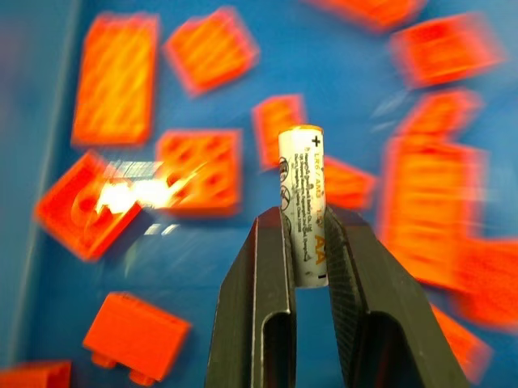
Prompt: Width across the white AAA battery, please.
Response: 13 mm

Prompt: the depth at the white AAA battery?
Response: 93 mm

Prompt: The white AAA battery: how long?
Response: 48 mm

